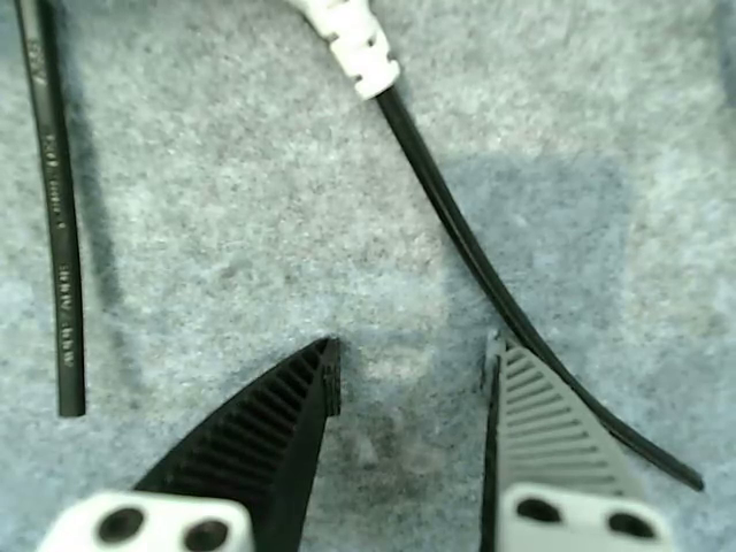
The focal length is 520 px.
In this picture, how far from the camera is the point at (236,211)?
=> 4.3 inches.
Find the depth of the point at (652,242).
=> About 4.3 inches.
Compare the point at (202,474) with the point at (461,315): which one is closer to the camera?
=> Going with the point at (202,474).
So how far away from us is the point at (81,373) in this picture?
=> Around 4.4 inches.
